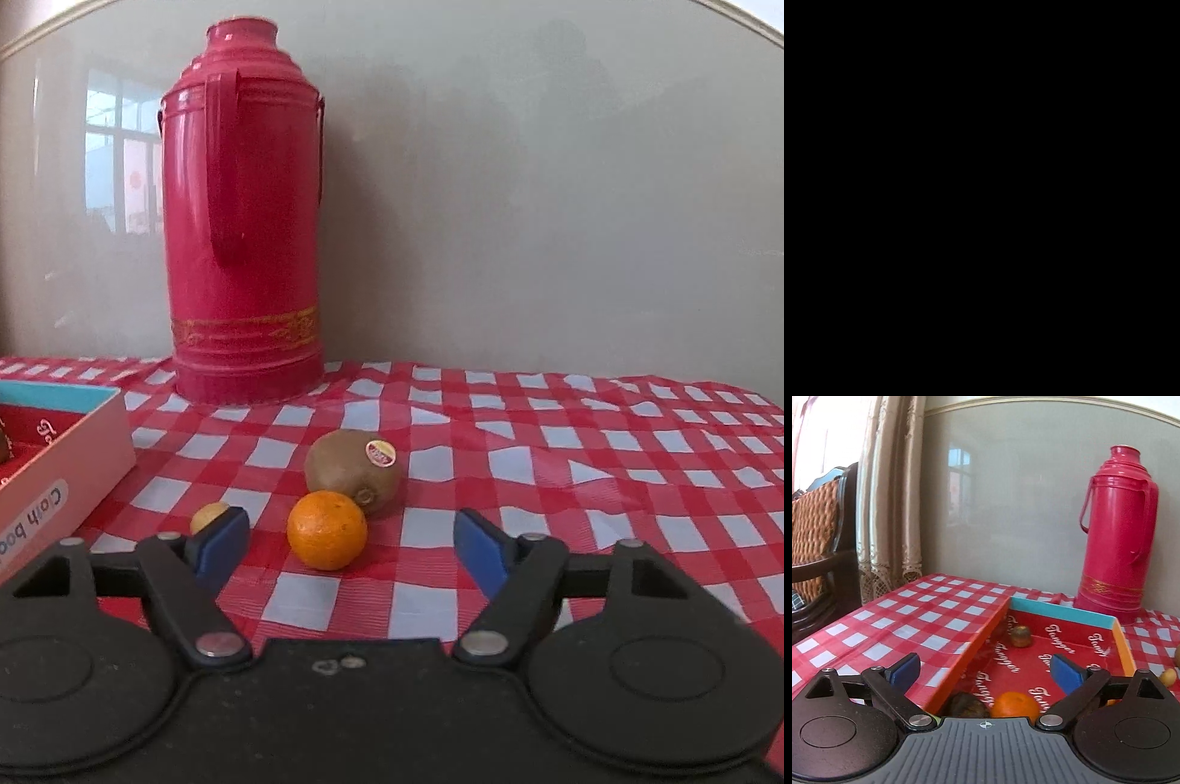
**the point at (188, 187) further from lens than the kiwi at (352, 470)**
yep

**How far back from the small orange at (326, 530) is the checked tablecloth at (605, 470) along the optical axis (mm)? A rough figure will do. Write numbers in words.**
one hundred one millimetres

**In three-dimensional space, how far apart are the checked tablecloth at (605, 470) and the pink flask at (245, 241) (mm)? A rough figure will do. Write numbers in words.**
three hundred seventeen millimetres

